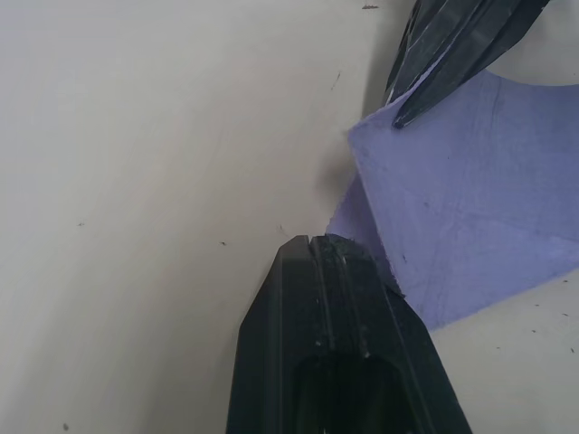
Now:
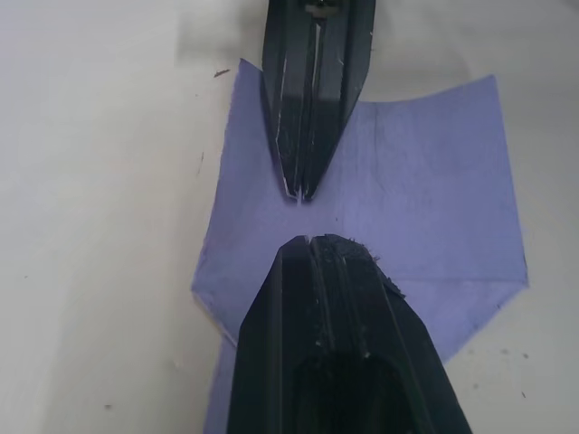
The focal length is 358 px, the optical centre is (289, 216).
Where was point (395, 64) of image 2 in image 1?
[549, 58]
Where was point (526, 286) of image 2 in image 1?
out of view
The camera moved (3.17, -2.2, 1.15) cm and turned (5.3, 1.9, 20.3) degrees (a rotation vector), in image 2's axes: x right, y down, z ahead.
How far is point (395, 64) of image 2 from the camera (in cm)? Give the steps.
In image 1: (549, 58)
Lens distortion: small
Without the rotation = (549, 58) rotated by (-5.3, -1.9, -20.3) degrees = (460, 26)
Disparity in x = 460 - 395 = 65 px
Pixels from centre = 460 - 289 = 171 px
Depth = (focal length * move right - pixels from centre * move ahead) / disparity = (358 * 3.17 - 171 * 1.15) / 65 = (1134.86 - 196.65) / 65 = 938.21 / 65 = 14.4 cm
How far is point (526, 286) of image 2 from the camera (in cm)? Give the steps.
In image 1: out of view, so can't triangulate
Depth: about 9.7 cm
